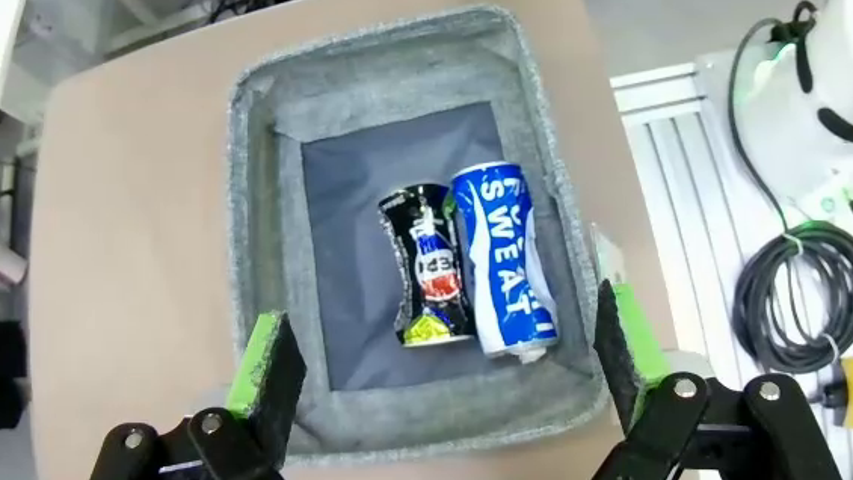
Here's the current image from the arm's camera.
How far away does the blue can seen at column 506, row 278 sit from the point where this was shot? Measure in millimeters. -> Somewhere near 339mm.
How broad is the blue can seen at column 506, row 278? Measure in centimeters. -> It's about 4.4cm across.
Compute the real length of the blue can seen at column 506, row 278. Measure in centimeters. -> About 13.2cm, I think.
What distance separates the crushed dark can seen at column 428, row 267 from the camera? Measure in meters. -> About 0.352m.
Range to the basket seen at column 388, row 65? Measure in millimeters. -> About 428mm.
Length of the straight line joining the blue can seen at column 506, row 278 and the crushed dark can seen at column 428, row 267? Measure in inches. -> My estimate is 2.0in.
